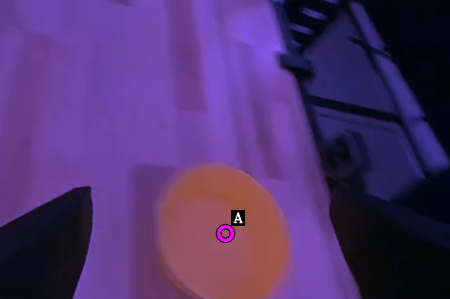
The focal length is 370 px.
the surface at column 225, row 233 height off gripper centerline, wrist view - Down by 14.1 centimetres.
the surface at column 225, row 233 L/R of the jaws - Right.
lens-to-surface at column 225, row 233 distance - 34.0 centimetres.
